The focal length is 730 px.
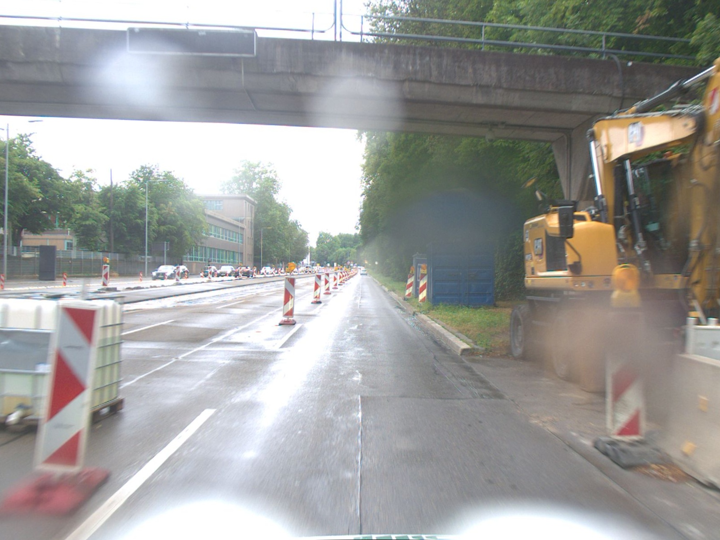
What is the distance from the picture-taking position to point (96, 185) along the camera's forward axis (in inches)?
3058

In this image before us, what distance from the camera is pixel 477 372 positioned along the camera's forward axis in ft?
37.6

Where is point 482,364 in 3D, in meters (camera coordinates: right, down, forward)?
(2.12, 1.56, 12.52)

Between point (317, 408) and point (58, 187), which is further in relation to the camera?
point (58, 187)

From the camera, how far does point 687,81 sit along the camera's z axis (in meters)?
9.18

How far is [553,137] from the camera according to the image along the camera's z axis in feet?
57.3

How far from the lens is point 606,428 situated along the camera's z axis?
7.36 m

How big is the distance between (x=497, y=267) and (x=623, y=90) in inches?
709

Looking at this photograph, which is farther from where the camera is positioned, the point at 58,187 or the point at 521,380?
the point at 58,187

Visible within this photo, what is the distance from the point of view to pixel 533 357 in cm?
1287

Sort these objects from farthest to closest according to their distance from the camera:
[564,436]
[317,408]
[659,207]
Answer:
1. [659,207]
2. [317,408]
3. [564,436]

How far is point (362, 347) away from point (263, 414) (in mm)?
7170

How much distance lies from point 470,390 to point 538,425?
209cm

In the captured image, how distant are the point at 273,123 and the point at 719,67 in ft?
36.9

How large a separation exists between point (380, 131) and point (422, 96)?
10.9 feet

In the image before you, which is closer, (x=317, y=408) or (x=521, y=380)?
(x=317, y=408)

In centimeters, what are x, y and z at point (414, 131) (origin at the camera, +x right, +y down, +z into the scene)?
(134, -322, 1770)

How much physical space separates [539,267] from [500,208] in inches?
508

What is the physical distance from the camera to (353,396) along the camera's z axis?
354 inches

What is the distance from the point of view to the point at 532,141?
18.0m

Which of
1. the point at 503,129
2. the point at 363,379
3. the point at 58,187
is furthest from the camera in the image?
the point at 58,187

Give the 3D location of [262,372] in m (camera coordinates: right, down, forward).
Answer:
(-1.45, 1.45, 10.83)

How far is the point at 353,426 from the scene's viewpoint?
24.2 feet
